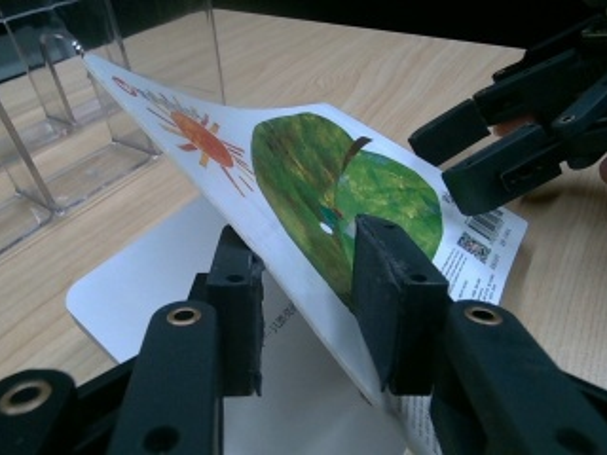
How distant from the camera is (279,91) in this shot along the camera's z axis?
0.386 metres

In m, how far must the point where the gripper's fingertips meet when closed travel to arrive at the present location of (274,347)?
0.031

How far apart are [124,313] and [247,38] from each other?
0.457 meters

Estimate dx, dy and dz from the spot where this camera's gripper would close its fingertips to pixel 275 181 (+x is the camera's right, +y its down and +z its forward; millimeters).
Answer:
(-9, -23, 25)

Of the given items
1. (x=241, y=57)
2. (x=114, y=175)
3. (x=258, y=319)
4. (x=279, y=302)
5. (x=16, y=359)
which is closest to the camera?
(x=258, y=319)

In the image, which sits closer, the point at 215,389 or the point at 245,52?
the point at 215,389

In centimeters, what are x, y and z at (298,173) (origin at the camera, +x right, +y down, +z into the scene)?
(-0.2, -2.1, 16.3)

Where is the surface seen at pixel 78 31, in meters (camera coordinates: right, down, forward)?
(-0.146, -0.128, 0.255)

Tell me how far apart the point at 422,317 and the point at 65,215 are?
0.249 meters

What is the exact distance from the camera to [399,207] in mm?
189

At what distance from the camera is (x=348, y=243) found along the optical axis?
0.475 feet

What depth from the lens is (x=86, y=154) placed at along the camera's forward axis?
308 mm

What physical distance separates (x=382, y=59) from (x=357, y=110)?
12.5 cm

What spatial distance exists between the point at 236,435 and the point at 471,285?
0.124 m

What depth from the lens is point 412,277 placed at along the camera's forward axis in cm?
7.6

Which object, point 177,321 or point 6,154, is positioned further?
point 6,154

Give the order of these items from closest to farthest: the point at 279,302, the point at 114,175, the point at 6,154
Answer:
1. the point at 279,302
2. the point at 6,154
3. the point at 114,175

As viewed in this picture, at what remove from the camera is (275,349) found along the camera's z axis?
0.123 m

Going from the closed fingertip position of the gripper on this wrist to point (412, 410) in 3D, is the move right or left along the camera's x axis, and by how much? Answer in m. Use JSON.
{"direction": "right", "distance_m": 0.025}

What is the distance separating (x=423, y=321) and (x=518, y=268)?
16.6 cm

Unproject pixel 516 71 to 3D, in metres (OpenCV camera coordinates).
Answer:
(0.116, -0.086, 0.236)

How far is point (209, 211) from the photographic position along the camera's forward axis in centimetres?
17.9

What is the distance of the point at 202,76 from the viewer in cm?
30.8

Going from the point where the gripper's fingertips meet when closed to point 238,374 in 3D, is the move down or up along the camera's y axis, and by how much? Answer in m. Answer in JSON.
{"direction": "down", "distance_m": 0.020}

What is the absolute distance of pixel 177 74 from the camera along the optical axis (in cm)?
29.2

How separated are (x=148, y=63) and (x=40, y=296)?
0.167m

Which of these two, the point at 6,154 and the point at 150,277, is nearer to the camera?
the point at 150,277
